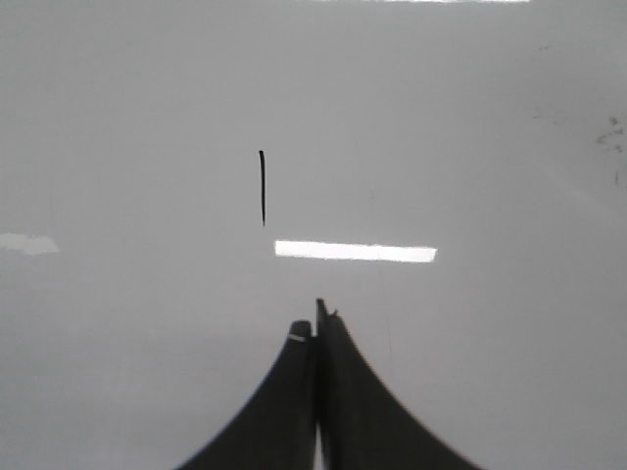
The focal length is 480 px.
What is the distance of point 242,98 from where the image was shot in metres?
0.387

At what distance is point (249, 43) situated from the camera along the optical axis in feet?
1.286

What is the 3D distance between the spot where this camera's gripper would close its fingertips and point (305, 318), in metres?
0.244

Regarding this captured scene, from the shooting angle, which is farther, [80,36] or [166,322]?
[80,36]

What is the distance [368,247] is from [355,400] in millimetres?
290

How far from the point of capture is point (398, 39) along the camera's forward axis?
391 millimetres

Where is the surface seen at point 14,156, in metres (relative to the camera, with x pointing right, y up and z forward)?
(-0.231, 0.053, 0.379)

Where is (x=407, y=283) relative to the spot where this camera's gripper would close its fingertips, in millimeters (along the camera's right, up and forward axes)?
(69, -13, 244)

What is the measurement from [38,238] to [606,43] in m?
0.469

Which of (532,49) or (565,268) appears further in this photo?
(532,49)

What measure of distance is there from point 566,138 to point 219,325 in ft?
0.992

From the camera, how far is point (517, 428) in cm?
34.8

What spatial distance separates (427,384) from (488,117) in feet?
0.689

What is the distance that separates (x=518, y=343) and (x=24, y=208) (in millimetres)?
383

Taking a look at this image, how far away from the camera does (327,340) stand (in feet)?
0.326

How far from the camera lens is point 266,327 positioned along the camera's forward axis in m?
0.356

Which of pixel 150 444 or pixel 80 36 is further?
pixel 80 36

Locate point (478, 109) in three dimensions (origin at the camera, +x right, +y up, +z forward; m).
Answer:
(0.132, 0.090, 0.383)

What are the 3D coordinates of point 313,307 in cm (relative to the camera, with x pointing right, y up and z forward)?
(0.2, -6.3, 35.8)

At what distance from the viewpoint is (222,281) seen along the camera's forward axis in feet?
1.184

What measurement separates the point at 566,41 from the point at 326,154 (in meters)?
0.213

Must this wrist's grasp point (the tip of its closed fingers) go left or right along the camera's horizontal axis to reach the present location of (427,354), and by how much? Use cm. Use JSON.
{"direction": "right", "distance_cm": 8.2}

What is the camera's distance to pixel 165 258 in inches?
14.32

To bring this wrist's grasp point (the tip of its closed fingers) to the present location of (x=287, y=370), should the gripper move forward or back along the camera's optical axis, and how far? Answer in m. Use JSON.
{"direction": "back", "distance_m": 0.028}

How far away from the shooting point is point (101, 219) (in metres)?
0.369
